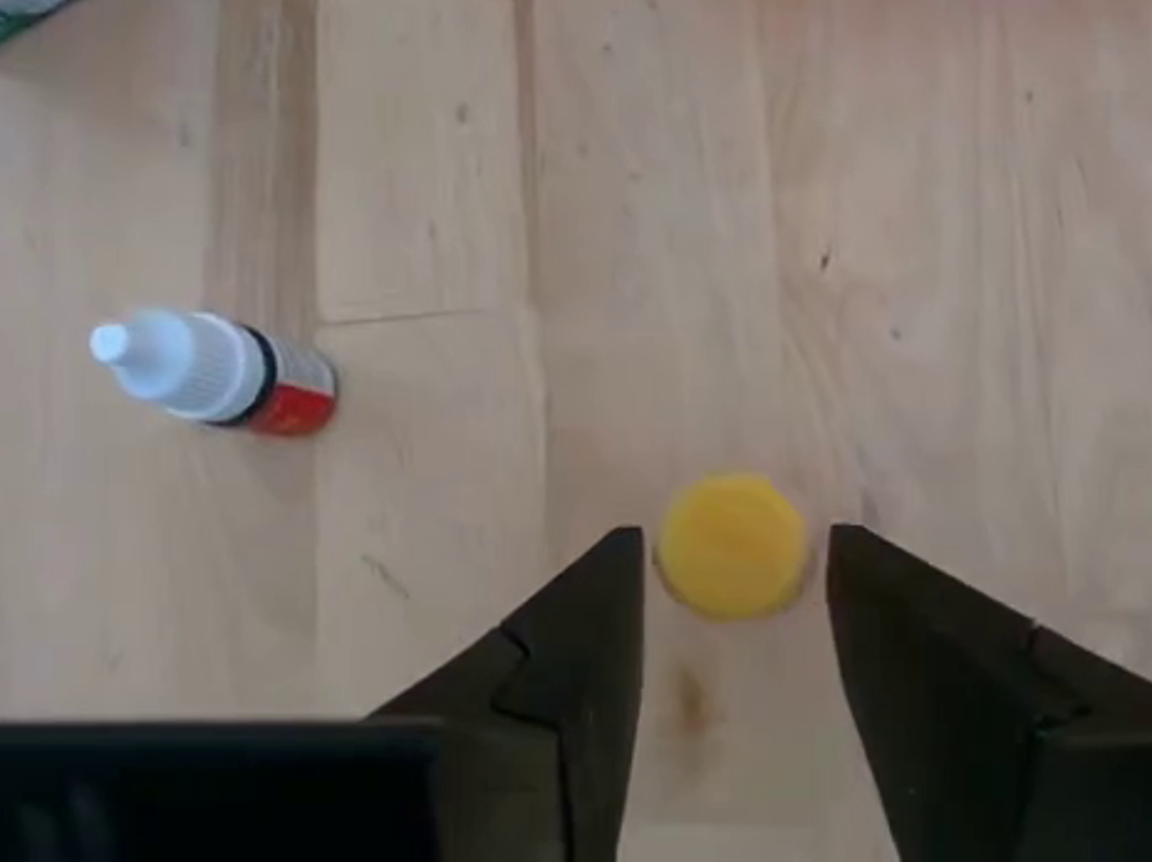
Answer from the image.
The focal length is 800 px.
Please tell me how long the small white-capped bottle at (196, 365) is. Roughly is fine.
Approximately 45 mm.
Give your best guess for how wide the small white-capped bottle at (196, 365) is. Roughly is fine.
Approximately 17 mm.
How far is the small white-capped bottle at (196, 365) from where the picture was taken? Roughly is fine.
I'd say 128 mm.
